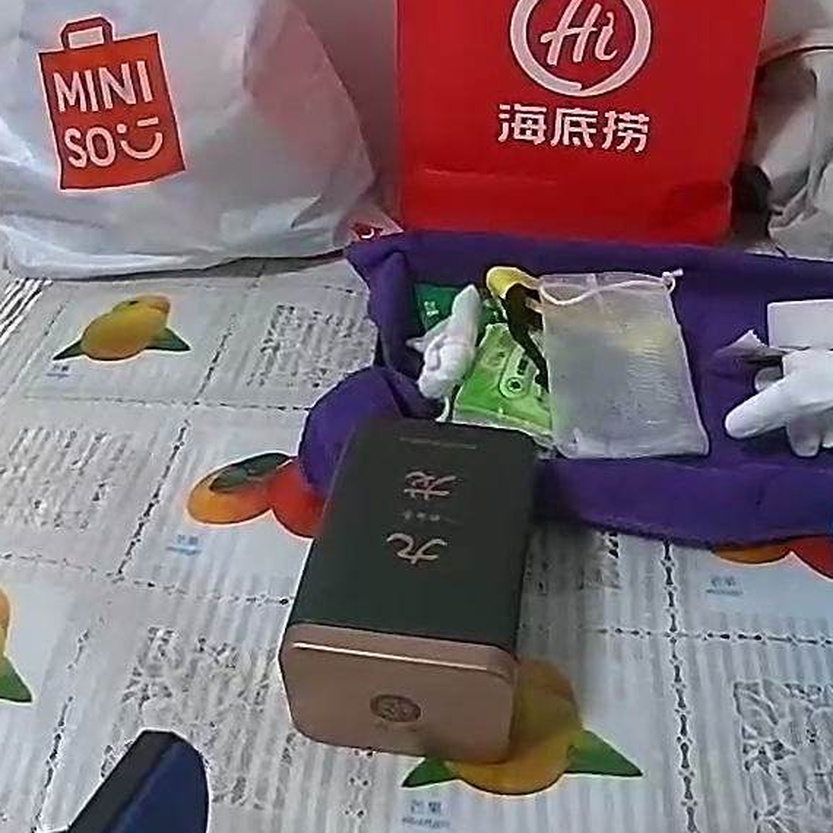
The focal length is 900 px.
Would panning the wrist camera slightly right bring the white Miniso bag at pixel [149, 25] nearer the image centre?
No
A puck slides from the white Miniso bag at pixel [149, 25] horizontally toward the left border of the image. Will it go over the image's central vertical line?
No
